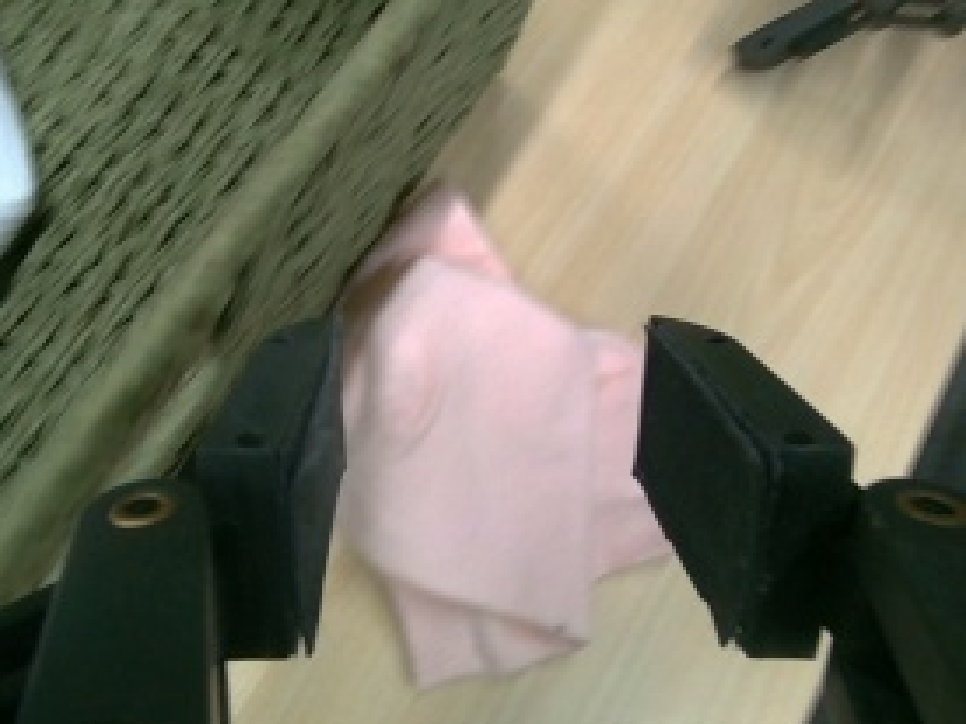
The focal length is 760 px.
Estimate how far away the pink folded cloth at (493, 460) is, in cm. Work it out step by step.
Physical size ≈ 14.8 cm
Opposite edges: (456, 194), (522, 668)
Apparent size = √((522 − 456)² + (668 − 194)²) = 479 px
Distance = focal length × physical size ÷ apparent size = 760 × 14.8 ÷ 479 = 23.5 cm
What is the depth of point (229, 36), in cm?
24.3
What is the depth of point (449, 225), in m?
0.246
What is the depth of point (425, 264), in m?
0.241
